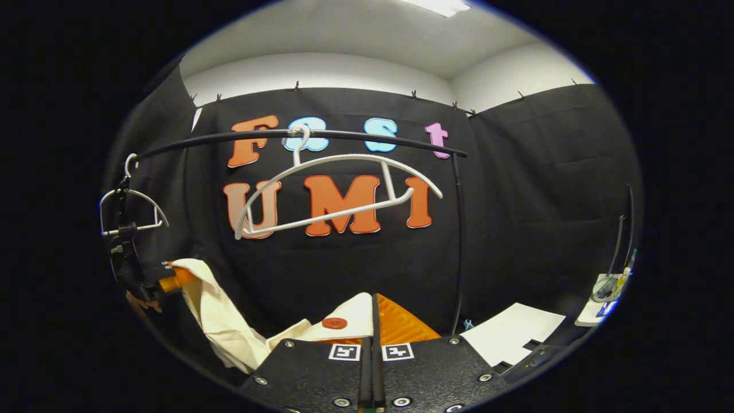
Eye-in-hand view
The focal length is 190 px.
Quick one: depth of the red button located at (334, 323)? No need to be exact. I'd estimate 9 cm.
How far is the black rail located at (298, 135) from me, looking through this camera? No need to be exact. 29 cm.
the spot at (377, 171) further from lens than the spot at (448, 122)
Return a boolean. false
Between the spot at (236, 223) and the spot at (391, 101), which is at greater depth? It's the spot at (391, 101).
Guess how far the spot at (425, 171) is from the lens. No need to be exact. I'd estimate 103 cm.
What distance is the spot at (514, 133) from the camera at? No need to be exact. Somewhere near 91 cm.
